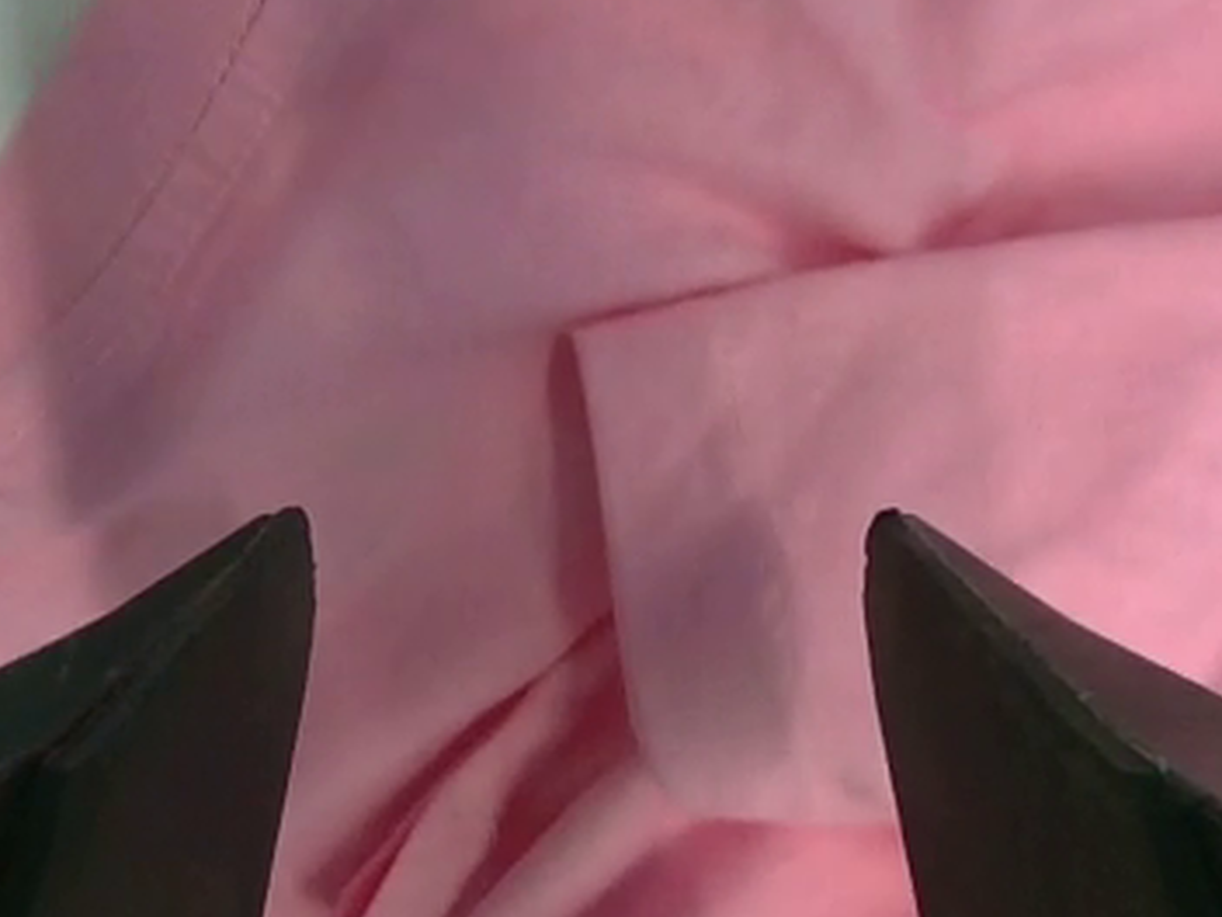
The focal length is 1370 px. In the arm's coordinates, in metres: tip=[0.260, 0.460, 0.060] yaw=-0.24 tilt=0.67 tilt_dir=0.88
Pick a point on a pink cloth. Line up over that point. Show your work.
Pink cloth: pixel (758, 39)
Spot straight below the gripper: (482, 423)
Gap right in the image: about 0.039 m
Gap up in the image: about 0.052 m
Image right, in the arm's axes = (cos(yaw), sin(yaw)) = (cos(-0.24), sin(-0.24)) = (0.971, -0.238)
Image up, in the arm's axes = (-sin(yaw), cos(yaw)) = (0.238, 0.971)
Move = gap right * image right + gap up * image up = 0.039 * (0.971, -0.238) + 0.052 * (0.238, 0.971) = (0.050, 0.041) m
Target = tip + move = (0.260, 0.460) + (0.050, 0.041) = (0.310, 0.501) m
Distance to move = sqrt(0.050^2 + 0.041^2) = 0.065 m
Lined up to begin with (within 0.02 m)? 0.065 >= 0.02, so no
